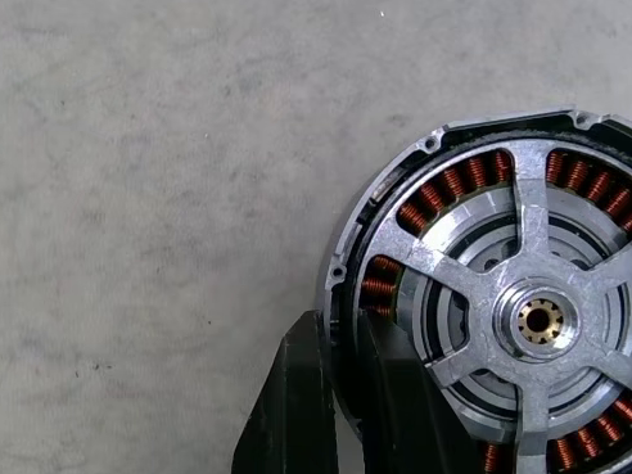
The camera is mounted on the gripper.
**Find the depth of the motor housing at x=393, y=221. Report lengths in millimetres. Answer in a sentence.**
The distance from the camera to the motor housing at x=393, y=221 is 95 mm.

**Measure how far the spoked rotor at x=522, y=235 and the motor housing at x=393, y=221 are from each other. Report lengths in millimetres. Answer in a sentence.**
A straight line from the spoked rotor at x=522, y=235 to the motor housing at x=393, y=221 would be 24 mm long.

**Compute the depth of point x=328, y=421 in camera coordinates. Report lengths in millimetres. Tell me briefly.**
Point x=328, y=421 lies at roughly 68 mm from the camera.

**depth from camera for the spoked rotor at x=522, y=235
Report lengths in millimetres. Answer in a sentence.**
The camera sees the spoked rotor at x=522, y=235 at a depth of 97 mm.

